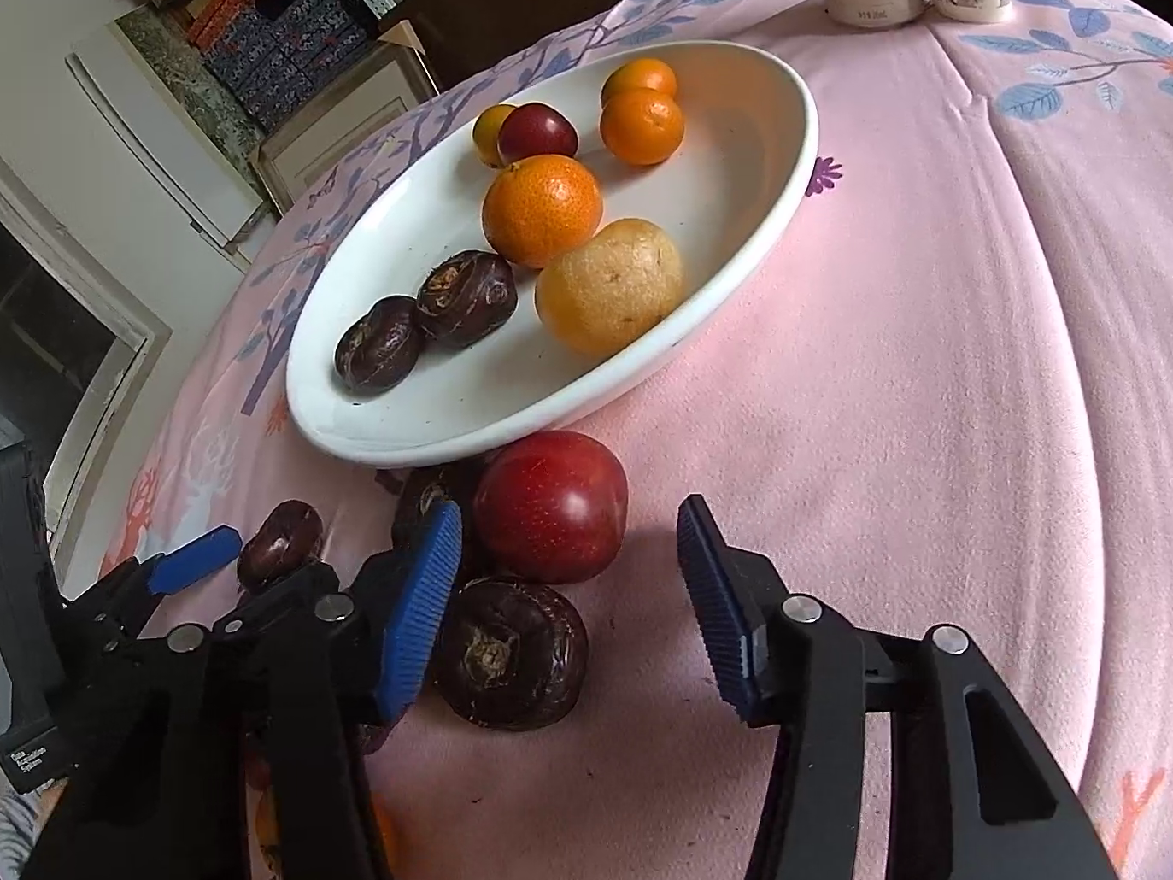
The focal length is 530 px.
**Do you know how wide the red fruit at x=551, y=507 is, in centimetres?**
3.7 centimetres

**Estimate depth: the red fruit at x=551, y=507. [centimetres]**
11.4 centimetres

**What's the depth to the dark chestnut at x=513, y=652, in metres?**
0.108 metres

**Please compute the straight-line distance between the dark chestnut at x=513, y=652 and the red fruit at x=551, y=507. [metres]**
0.036 metres

